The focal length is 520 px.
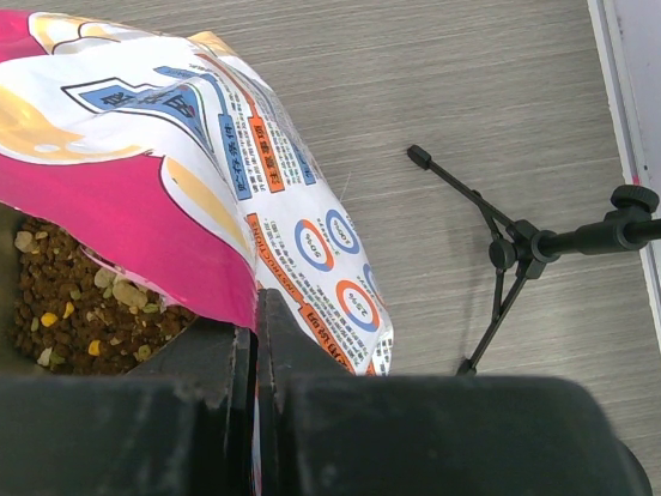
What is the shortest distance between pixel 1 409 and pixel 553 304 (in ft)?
1.54

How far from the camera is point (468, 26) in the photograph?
0.46 meters

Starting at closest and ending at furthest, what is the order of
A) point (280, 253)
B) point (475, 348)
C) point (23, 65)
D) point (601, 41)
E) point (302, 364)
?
point (302, 364) → point (23, 65) → point (280, 253) → point (475, 348) → point (601, 41)

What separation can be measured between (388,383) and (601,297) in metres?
0.48

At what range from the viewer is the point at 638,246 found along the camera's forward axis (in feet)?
0.95

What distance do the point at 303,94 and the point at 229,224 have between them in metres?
0.35

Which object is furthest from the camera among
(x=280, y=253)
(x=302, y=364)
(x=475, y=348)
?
(x=475, y=348)

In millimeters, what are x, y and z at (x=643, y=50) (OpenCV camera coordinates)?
(262, -166, 465)

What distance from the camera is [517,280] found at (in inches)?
15.49

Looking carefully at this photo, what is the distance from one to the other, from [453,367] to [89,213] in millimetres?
383

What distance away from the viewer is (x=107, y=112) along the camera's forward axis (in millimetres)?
117

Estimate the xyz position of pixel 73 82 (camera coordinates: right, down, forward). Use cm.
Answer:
(-6.3, -4.1, 11.9)

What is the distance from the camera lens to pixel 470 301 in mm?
443

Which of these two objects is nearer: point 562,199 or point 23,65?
point 23,65

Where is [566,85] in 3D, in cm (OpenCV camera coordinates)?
(20.2, -14.0, 46.9)

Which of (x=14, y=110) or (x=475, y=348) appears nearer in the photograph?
(x=14, y=110)

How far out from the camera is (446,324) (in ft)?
1.44

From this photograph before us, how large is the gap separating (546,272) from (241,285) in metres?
0.40

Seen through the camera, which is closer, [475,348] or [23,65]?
[23,65]

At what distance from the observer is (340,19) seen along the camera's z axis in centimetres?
44.9

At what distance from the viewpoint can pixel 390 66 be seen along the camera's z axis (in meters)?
0.45

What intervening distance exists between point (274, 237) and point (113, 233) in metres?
0.06

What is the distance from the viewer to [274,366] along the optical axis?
87mm
